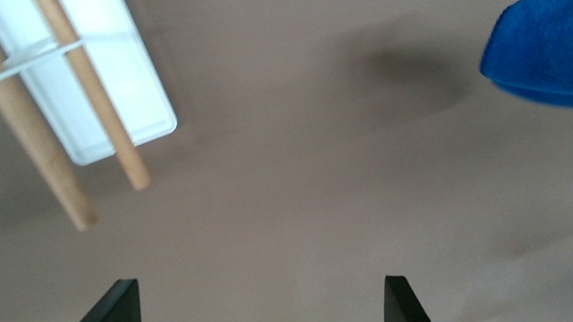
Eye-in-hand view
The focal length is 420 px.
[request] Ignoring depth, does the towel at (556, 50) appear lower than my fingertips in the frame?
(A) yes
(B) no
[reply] B
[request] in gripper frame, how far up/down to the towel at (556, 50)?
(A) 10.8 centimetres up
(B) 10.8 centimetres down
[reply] A
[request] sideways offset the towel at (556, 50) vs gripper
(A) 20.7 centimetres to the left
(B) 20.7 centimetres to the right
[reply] B
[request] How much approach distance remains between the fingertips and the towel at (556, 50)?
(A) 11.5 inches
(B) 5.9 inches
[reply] B
